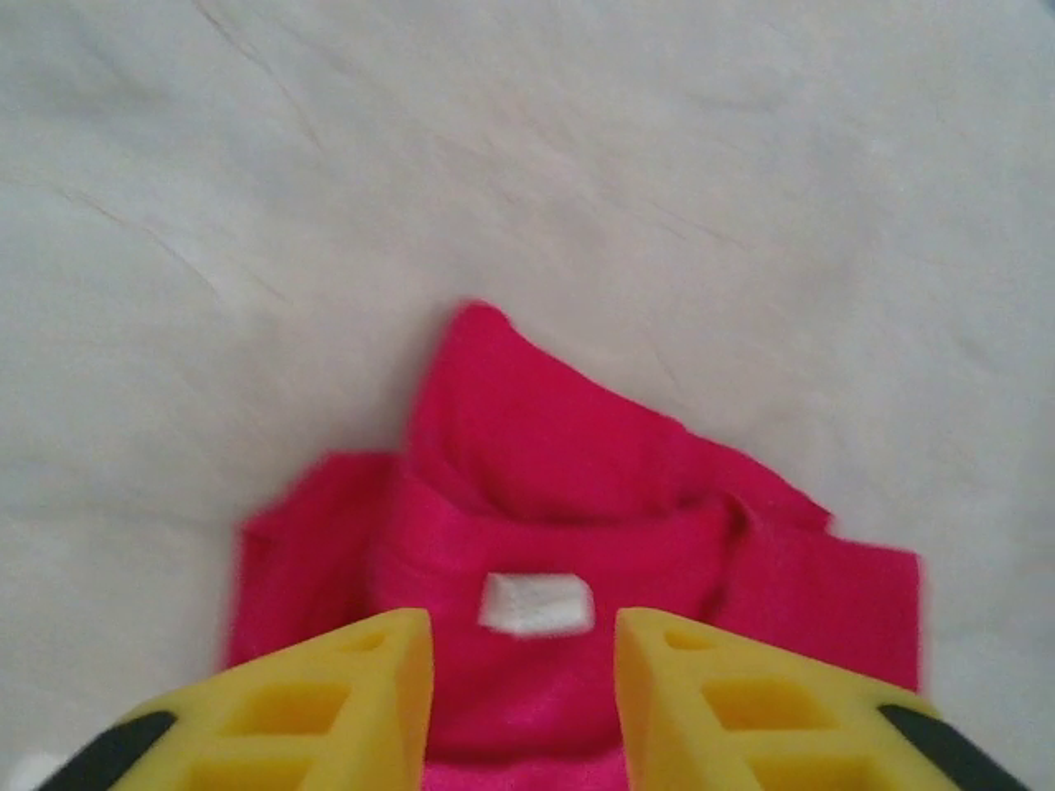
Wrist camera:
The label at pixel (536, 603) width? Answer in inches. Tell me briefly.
The span of the label at pixel (536, 603) from edge to edge is 0.7 inches.

